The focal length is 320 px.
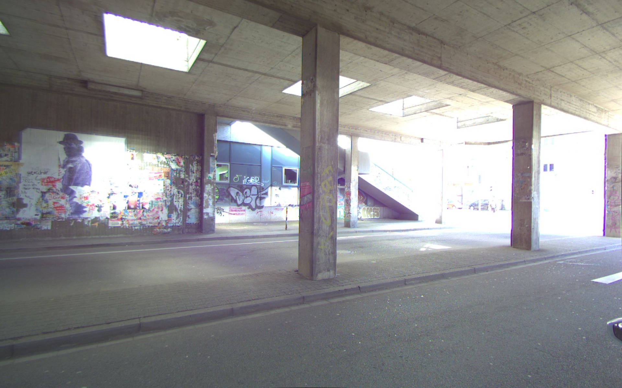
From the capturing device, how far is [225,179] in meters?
16.3

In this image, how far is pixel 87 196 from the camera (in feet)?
34.4

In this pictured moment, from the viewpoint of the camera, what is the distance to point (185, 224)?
12.1 meters

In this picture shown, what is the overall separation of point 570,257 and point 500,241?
7.57 feet

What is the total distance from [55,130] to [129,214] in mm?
3306

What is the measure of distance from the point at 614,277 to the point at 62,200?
14368 mm

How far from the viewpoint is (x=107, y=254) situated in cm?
787

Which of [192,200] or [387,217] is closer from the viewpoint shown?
[192,200]

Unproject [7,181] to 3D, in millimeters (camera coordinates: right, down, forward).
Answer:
(-9090, -420, 9468)

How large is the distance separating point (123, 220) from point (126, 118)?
3401 mm

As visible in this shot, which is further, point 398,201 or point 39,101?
point 398,201

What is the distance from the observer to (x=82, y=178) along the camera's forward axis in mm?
10418

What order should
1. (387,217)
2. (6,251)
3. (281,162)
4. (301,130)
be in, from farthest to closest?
(387,217)
(281,162)
(6,251)
(301,130)

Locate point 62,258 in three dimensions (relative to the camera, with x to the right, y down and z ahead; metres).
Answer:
(-5.65, 1.35, 7.19)

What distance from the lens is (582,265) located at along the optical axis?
712 cm

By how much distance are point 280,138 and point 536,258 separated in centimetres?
1153

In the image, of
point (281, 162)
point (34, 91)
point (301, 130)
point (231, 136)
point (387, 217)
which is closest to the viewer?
point (301, 130)

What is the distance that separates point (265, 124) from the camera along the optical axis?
15060 millimetres

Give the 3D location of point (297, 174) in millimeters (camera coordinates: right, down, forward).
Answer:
(-273, -360, 5510)

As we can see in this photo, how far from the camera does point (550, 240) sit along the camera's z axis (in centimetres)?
1044

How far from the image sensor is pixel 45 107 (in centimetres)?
991

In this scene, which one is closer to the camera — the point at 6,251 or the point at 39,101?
the point at 6,251

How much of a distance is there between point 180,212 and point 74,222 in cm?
323
